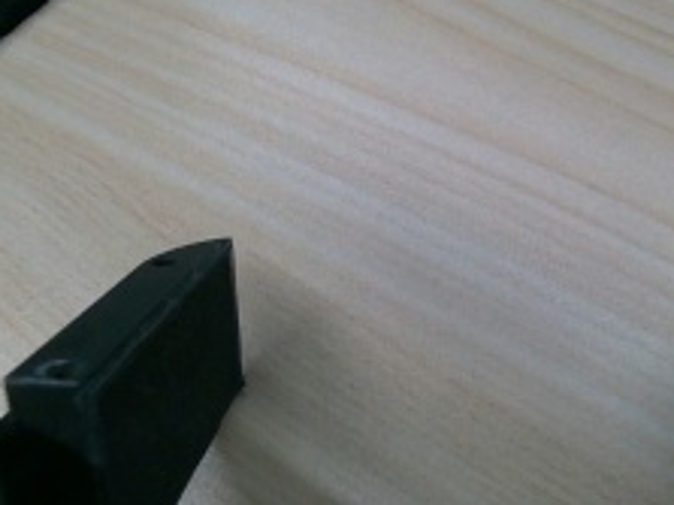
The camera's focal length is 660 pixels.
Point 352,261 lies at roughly 0.114 meters from the camera.
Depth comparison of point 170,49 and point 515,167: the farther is point 170,49.
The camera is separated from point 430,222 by 0.115 meters.
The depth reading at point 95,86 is 0.139 meters.
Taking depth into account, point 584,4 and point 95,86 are 0.103 meters apart.
